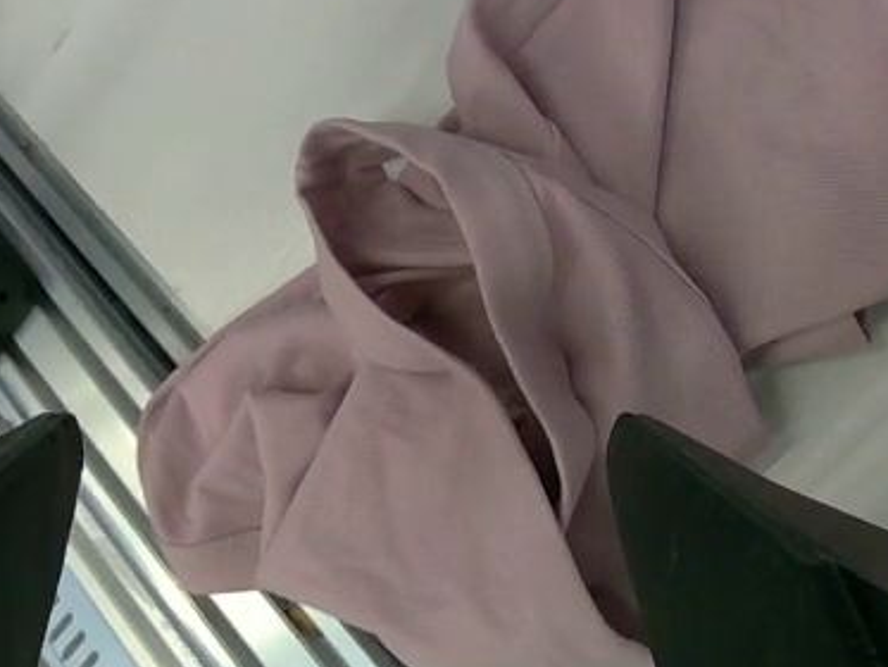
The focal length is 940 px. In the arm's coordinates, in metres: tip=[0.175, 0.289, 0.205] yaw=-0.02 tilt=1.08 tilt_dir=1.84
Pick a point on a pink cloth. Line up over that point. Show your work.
Pink cloth: at (736, 127)
Spot straight below the gripper: (559, 438)
Error right in the picture ≈ 0.047 m
Error up in the picture ≈ 0.101 m
Picture right, in the arm's axes = (cos(yaw), sin(yaw)) = (cos(-0.02), sin(-0.02)) = (1.000, -0.020)
Picture up, in the arm's axes = (-sin(yaw), cos(yaw)) = (0.020, 1.000)
Move = error right × picture right + error up × picture up = 0.047 × (1.000, -0.020) + 0.101 × (0.020, 1.000) = (0.049, 0.100) m
New position = tip + move = (0.175, 0.289) + (0.049, 0.100) = (0.224, 0.389) m
Length of the move = √(0.049² + 0.100²) = 0.111 m
Lined up before the move (within 0.02 m)? 0.111 ≥ 0.02, so no
